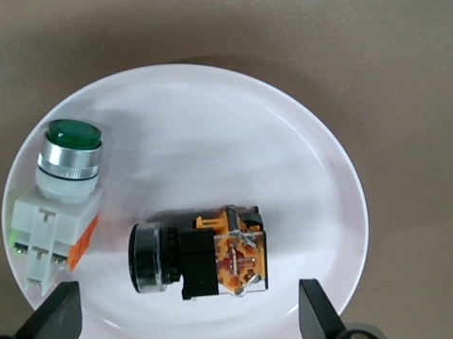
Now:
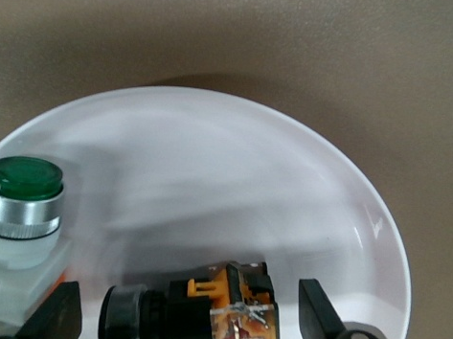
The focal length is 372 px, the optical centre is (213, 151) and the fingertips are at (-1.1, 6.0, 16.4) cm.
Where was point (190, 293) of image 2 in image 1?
[198, 226]
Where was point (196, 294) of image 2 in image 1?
[203, 226]
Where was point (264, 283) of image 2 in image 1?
[256, 218]
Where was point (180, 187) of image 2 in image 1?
[191, 145]
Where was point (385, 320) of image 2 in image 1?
[349, 250]
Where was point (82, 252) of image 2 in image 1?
[112, 198]
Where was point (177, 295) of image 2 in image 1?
[188, 227]
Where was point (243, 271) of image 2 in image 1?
[240, 212]
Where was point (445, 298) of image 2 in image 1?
[397, 235]
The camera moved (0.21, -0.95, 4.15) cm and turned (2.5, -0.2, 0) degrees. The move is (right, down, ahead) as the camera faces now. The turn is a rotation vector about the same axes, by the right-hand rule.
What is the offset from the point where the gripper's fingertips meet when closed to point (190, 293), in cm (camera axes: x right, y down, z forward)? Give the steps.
In image 1: (198, 226)
Lens distortion: small
Corrected for the turn = (198, 226) rotated by (-2.5, 0.2, 0) degrees = (199, 243)
Shift in y = 243 - 293 = -50 px
Pixels from centre = 243 - 151 = 92 px
Depth = (focal length × move down - pixels from centre × move ahead) / shift = (372 × (-0.95) - 92 × 4.15) / (-50) = (-353.4 - 381.8) / (-50) = -735.2 / (-50) = 14.7 cm
Right of the camera = (x - centre x) × depth / focal length = (190 - 213) × 14.7 / 372 = -0.9 cm
Down from the camera = (y - centre y) × depth / focal length = (293 - 151) × 14.7 / 372 = 5.6 cm
From the fingertips = (right, down, depth) - fingertips = (-0.9, 5.6, 14.7) - (-1.1, 6.0, 16.4) = (0.2, -0.4, -1.7) cm
Between the fingers? yes
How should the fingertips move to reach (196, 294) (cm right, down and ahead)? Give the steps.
In image 1: (203, 226)
Lens distortion: small
Corrected for the turn = (203, 226) rotated by (-2.5, 0.2, 0) degrees = (204, 243)
Shift in y = 243 - 294 = -51 px
Pixels from centre = 243 - 151 = 92 px
Depth = (focal length × move down - pixels from centre × move ahead) / shift = (372 × (-0.95) - 92 × 4.15) / (-51) = (-353.4 - 381.8) / (-51) = -735.2 / (-51) = 14.4 cm
Right of the camera = (x - centre x) × depth / focal length = (196 - 213) × 14.4 / 372 = -0.7 cm
Down from the camera = (y - centre y) × depth / focal length = (294 - 151) × 14.4 / 372 = 5.5 cm
From the fingertips = (right, down, depth) - fingertips = (-0.7, 5.5, 14.4) - (-1.1, 6.0, 16.4) = (0.4, -0.5, -2.0) cm
Between the fingers? yes
